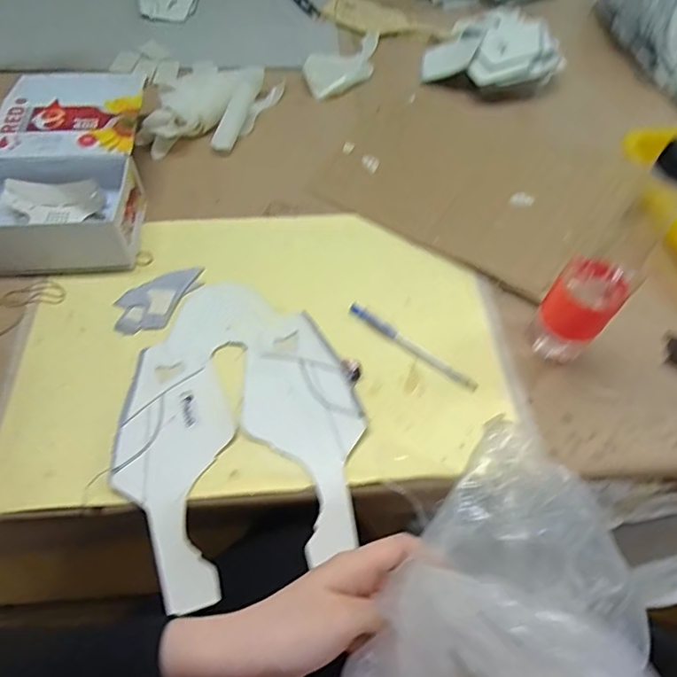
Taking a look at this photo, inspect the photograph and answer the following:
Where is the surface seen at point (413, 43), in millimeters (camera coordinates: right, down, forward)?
(114, -449, 769)

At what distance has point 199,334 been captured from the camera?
0.47 meters

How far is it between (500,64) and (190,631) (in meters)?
0.72

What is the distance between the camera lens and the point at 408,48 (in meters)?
0.76

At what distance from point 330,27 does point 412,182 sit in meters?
0.38

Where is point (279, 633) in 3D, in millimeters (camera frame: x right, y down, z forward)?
(-34, 168, 287)

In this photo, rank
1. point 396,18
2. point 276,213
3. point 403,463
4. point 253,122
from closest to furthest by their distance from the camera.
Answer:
point 403,463
point 276,213
point 253,122
point 396,18

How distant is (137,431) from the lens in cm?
41.6

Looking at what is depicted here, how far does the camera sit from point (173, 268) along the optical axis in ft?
1.72

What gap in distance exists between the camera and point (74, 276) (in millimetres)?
517

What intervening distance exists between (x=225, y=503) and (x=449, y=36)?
762 mm

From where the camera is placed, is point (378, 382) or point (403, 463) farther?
point (378, 382)

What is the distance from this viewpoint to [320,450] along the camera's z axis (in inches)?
16.41

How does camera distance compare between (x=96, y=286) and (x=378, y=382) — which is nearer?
(x=378, y=382)

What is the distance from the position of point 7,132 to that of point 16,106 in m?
0.03

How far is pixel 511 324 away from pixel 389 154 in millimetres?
261

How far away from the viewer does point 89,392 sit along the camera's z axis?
0.44 m

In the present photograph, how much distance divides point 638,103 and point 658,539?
571mm

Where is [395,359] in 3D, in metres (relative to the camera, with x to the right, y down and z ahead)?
(0.054, 0.020, 0.474)

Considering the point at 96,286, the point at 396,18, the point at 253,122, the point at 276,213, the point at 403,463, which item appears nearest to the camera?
the point at 403,463

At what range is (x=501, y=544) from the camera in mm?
284

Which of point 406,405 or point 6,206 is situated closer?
point 406,405

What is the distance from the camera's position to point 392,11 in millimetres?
814
